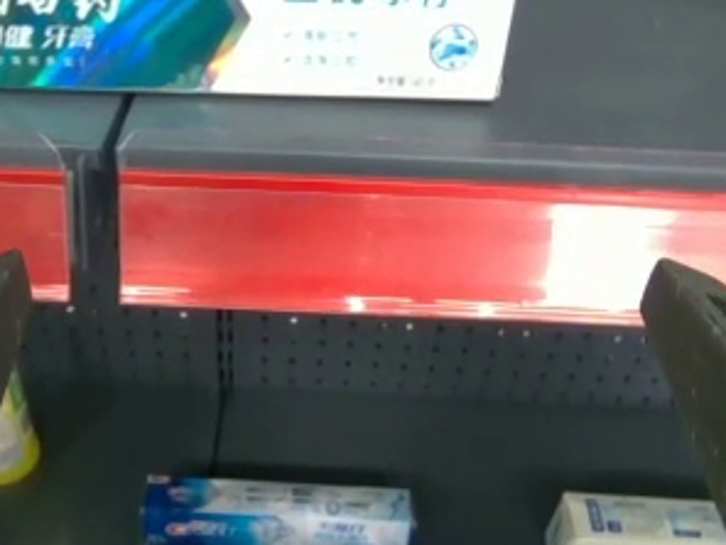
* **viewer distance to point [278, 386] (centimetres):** 73.1
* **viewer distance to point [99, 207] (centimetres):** 24.6
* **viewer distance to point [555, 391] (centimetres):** 75.7
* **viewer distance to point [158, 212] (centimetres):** 23.8
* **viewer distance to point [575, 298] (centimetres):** 25.2
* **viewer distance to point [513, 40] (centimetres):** 31.7
